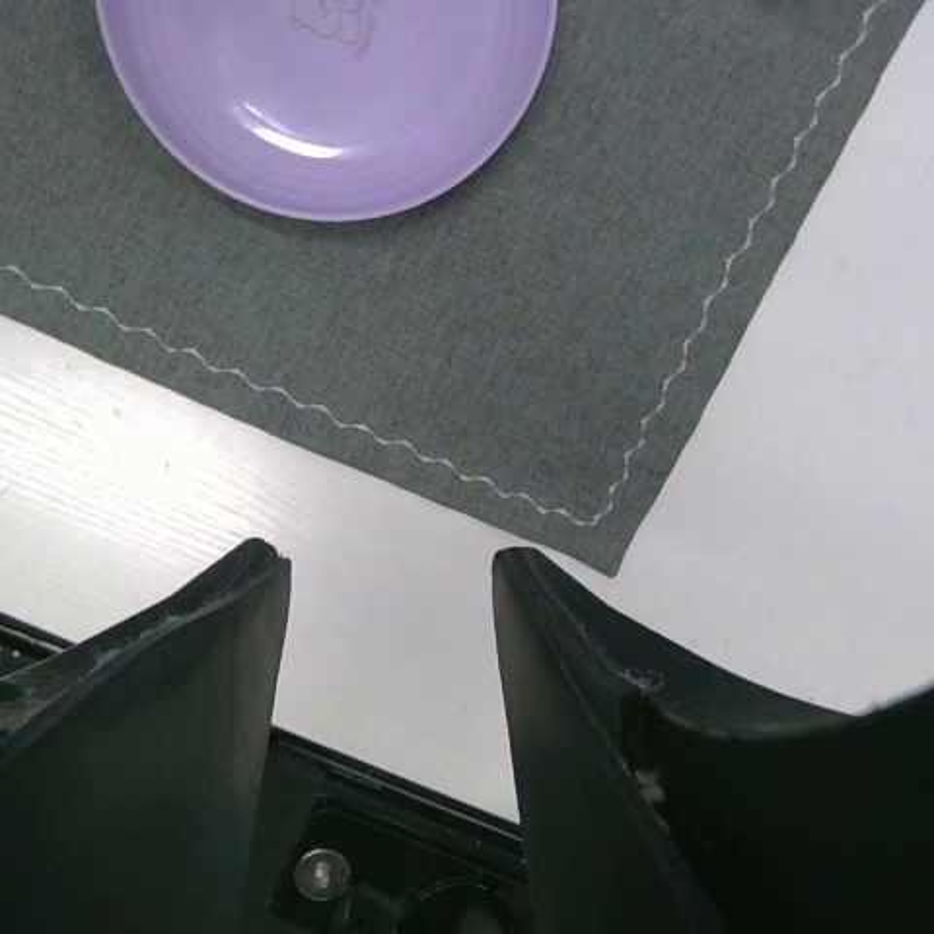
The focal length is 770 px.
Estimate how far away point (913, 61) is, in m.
0.376
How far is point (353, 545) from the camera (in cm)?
38.4
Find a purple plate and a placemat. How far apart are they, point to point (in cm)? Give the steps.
Purple plate: pixel (316, 107), depth ≈ 35.1 cm
Placemat: pixel (510, 349), depth ≈ 37.8 cm
Gap across the image ≈ 14.2 cm
Depth gap = 37.8 - 35.1 = 2.7 cm
Straight-line distance = √(gap across the image² + depth gap²) = √(14.2² + 2.7²) = 14.5 cm
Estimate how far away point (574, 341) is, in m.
0.379
